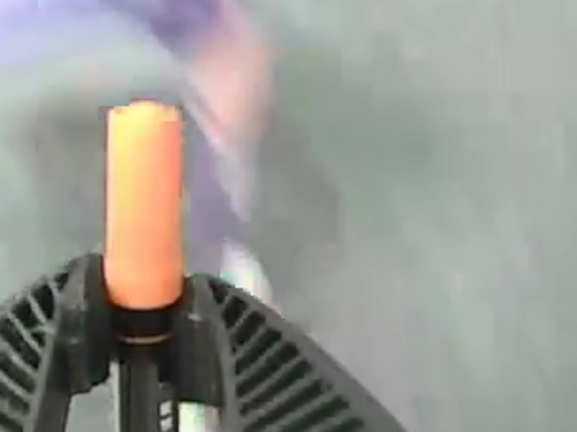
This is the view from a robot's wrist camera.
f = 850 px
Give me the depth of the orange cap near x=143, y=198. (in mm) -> The camera is 123 mm from the orange cap near x=143, y=198.
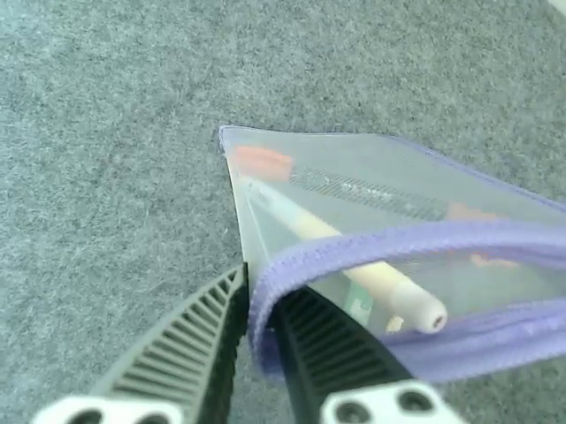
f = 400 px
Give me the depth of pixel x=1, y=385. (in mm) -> The camera is 234 mm from pixel x=1, y=385.
